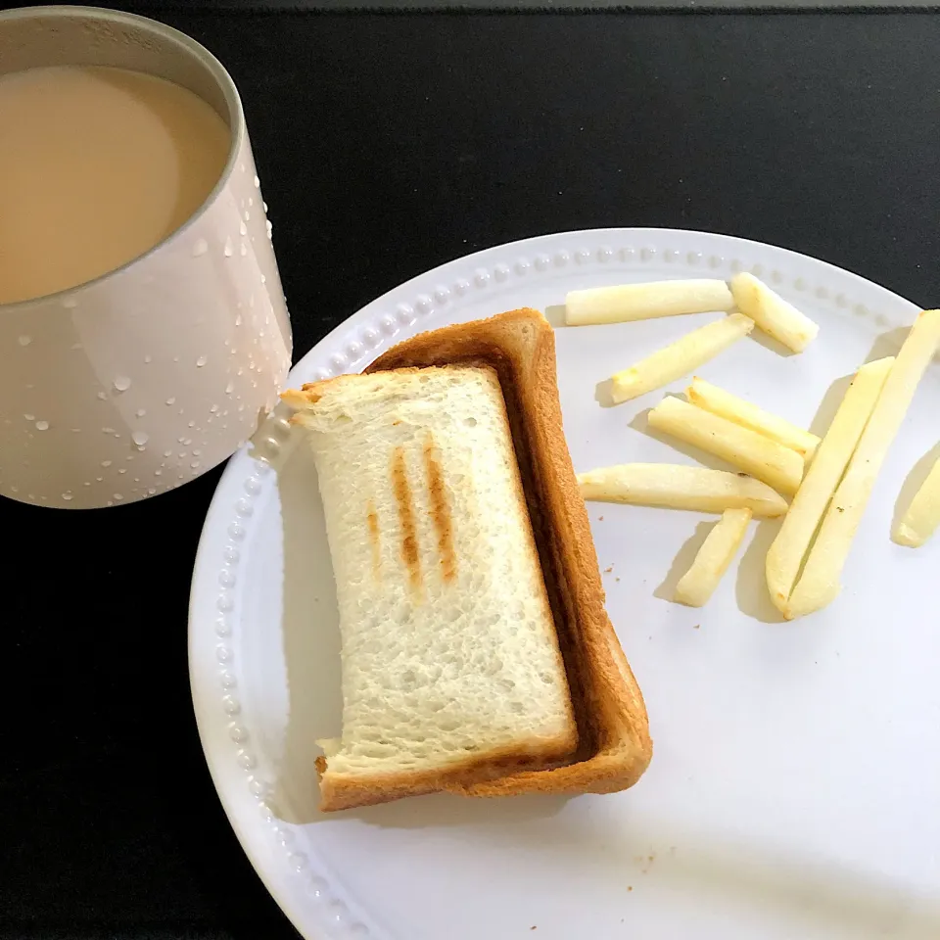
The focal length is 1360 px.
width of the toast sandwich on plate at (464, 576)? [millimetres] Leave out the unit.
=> 61
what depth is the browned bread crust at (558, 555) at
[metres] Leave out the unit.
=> 0.335
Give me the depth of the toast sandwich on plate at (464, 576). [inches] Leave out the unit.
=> 12.5
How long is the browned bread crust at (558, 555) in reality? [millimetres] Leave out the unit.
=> 120
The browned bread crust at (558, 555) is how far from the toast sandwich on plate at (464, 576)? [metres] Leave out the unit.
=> 0.029
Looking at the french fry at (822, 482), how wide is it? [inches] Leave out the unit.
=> 0.3
